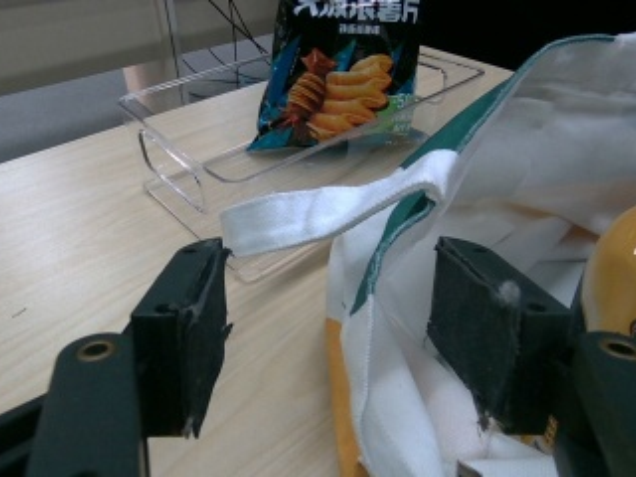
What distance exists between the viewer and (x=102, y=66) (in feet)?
4.46

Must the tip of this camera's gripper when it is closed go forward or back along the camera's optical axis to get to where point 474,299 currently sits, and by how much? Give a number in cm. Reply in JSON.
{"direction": "back", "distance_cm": 2.7}

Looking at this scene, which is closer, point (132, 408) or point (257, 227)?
point (132, 408)

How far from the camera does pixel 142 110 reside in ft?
1.02

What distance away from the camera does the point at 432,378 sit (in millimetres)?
209

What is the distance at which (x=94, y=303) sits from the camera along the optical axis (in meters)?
0.26

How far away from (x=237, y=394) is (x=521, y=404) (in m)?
0.17

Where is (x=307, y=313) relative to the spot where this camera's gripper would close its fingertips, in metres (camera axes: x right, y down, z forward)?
(-0.011, 0.038, 0.147)

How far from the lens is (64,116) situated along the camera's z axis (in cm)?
182.0

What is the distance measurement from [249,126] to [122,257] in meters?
0.18

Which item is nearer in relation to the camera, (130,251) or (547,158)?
(547,158)

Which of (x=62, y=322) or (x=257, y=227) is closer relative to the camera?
(x=257, y=227)

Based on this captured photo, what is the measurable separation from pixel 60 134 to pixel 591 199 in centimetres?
191.5

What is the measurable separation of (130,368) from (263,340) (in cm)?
18.8

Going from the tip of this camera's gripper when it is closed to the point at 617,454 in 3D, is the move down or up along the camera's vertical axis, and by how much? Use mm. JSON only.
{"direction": "down", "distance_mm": 19}

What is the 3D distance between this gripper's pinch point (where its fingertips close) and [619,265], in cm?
8.0

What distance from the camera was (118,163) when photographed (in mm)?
382

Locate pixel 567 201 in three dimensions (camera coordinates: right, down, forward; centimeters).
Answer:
(16.0, -2.4, 28.6)

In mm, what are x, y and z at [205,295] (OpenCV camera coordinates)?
(-21, 10, 79)

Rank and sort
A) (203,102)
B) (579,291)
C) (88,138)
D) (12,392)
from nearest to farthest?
(579,291)
(12,392)
(203,102)
(88,138)

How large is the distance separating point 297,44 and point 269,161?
0.336 feet

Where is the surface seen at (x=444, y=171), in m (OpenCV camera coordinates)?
(0.040, -0.021, 0.139)

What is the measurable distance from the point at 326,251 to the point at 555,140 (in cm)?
15.6

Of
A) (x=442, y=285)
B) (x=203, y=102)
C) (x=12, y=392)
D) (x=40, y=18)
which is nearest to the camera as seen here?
(x=442, y=285)

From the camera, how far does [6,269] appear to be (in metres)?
0.28

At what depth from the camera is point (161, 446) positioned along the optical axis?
0.20m

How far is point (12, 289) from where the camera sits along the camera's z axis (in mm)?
264
